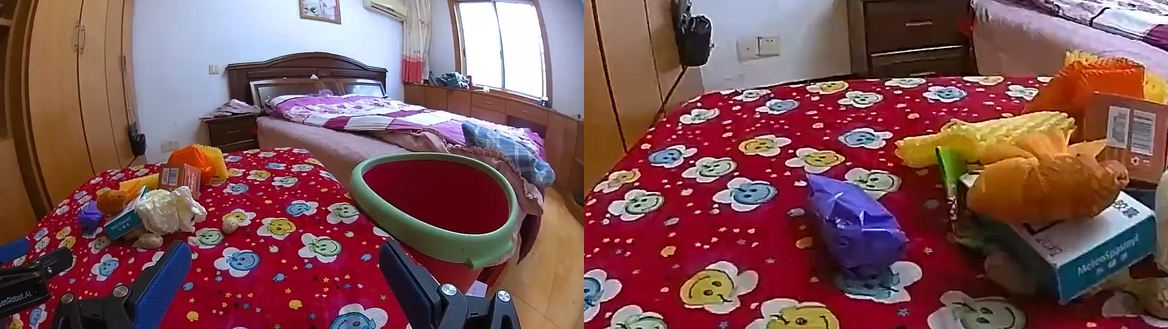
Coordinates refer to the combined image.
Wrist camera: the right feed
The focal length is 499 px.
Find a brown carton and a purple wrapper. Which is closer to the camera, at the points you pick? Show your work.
Brown carton: at (1127, 133), depth ~ 23.8 cm
Purple wrapper: at (856, 227), depth ~ 20.0 cm
Comparison: 20.0 < 23.8
Closer: purple wrapper
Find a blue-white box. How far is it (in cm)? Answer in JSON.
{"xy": [1087, 247], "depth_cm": 17.5}
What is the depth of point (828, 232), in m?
0.210
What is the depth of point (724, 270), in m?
0.219
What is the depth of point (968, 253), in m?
0.228
